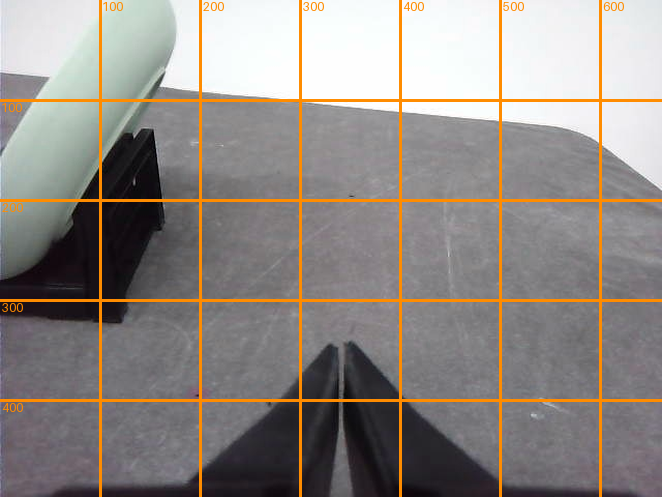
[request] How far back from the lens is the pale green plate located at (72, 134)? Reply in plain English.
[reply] The pale green plate located at (72, 134) has a depth from the camera of 201mm.
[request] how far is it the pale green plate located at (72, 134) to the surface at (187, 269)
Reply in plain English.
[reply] A straight line from the pale green plate located at (72, 134) to the surface at (187, 269) would be 147mm long.
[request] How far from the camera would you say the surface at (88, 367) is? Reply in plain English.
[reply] Seen from the camera, the surface at (88, 367) lies at a depth of 253mm.
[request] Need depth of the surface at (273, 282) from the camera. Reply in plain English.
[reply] The depth of the surface at (273, 282) is 332mm.
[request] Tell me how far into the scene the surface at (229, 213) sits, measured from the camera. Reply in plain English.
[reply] The surface at (229, 213) appears at a camera distance of 402mm.
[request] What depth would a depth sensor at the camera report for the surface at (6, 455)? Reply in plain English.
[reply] In camera coordinates, the surface at (6, 455) has a depth of 207mm.
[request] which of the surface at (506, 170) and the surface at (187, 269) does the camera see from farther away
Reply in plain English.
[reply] Of the surface at (506, 170) and the surface at (187, 269), the more distant from the viewpoint is the surface at (506, 170).
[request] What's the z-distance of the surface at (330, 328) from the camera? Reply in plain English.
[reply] In this image, the depth of the surface at (330, 328) is roughly 299mm.
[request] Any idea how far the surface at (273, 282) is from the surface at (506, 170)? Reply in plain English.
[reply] The straight-line distance between the surface at (273, 282) and the surface at (506, 170) is 355mm.
